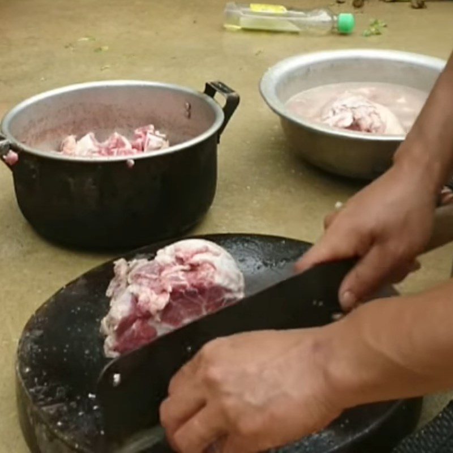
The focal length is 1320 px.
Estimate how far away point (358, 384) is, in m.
1.095
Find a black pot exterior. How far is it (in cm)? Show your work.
Location: (118, 197)
Edge pixels: (19, 205), (214, 188)
Size in the image = √((214 − 19)² + (205 − 188)²) = 196 px
Actual size ≈ 23.4 cm
Depth = focal length × actual size ÷ size in the image = 1320 × 23.4 ÷ 196 = 157.6 cm
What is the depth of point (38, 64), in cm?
231.1
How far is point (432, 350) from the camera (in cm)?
107.7
